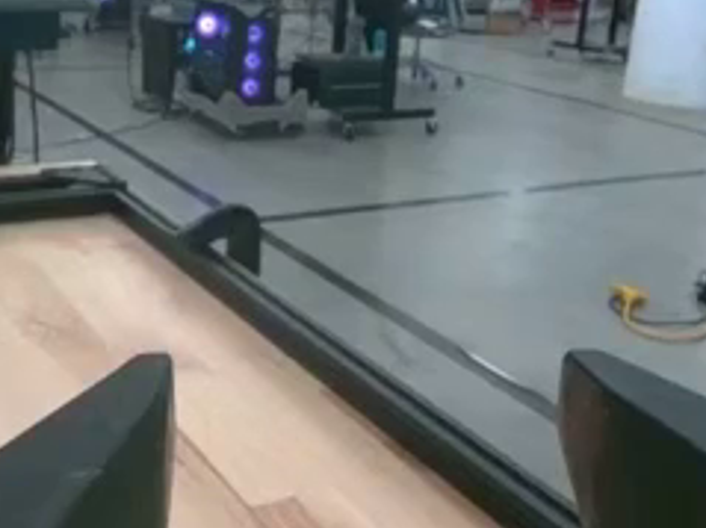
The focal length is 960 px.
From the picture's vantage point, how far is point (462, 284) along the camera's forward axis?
3.19 m

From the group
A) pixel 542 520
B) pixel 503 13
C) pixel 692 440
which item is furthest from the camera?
pixel 503 13

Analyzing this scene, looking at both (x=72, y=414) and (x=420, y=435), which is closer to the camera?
(x=72, y=414)

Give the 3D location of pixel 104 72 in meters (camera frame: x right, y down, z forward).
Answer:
(-1.507, -1.163, 5.653)

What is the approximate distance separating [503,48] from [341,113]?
185.1cm

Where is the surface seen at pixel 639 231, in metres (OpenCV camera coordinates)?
(1.117, -0.133, 3.874)

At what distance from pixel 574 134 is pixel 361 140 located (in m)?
1.22

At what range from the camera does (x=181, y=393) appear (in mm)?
526

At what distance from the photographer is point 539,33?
6407 millimetres

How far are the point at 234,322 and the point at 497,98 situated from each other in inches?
215.74

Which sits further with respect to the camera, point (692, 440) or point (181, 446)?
point (181, 446)

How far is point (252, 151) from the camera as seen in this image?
465.7 centimetres

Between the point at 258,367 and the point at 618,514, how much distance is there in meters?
0.48

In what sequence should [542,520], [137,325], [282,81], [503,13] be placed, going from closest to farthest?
[542,520], [137,325], [282,81], [503,13]

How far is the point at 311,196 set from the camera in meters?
4.01

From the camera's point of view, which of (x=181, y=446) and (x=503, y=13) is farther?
(x=503, y=13)

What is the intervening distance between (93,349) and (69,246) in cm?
18.6

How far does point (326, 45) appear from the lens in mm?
5289

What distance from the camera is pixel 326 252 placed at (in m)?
3.35

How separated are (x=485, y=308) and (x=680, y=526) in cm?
295.8

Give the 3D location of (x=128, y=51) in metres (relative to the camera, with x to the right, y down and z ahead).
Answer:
(-1.381, -1.304, 5.728)

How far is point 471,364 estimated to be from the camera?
2.60m

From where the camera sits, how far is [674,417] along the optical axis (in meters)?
0.09
